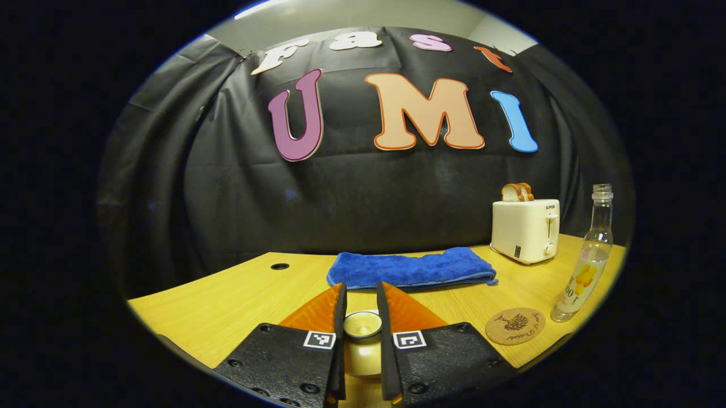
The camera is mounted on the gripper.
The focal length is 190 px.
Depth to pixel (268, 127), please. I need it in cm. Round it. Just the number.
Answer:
53
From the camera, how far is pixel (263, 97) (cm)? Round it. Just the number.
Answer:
52
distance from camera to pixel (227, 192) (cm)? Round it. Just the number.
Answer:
52
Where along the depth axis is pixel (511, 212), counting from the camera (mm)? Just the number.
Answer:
331
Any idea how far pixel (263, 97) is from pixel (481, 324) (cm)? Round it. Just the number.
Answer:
95
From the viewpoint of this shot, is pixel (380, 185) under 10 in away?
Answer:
nope
